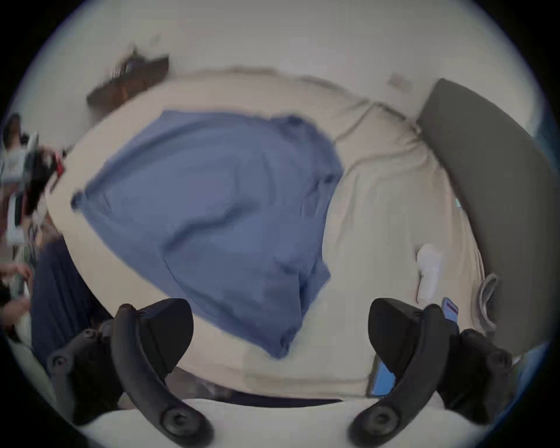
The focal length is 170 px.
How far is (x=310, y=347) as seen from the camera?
188 mm

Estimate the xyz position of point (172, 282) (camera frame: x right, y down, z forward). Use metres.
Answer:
(-0.158, 0.086, 0.203)

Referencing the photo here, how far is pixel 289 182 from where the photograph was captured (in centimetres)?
31.6

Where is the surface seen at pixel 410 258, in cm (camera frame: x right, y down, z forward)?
(27.4, 7.2, 27.5)

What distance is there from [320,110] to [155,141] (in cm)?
59.2

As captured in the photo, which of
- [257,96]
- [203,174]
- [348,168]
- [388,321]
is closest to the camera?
[388,321]

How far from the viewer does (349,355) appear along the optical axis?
0.184 m

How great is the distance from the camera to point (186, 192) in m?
0.278

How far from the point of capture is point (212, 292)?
8.16 inches

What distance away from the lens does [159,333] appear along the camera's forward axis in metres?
0.049

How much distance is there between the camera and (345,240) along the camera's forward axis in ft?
0.913

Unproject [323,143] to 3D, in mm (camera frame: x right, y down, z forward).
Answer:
(118, -221, 408)

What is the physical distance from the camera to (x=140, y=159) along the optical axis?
31.1 cm

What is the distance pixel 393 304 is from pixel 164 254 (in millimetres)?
285

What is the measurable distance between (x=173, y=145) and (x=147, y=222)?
0.749 ft

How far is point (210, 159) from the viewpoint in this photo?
0.324m

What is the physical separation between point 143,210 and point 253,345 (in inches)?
11.89

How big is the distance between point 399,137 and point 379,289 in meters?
0.719

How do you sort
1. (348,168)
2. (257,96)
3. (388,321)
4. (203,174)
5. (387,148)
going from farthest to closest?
(257,96) > (387,148) > (348,168) > (203,174) > (388,321)

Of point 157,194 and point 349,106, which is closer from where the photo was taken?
point 157,194

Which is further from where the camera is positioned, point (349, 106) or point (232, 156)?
point (349, 106)

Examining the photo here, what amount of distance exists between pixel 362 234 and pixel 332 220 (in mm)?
65

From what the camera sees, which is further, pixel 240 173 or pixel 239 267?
pixel 240 173
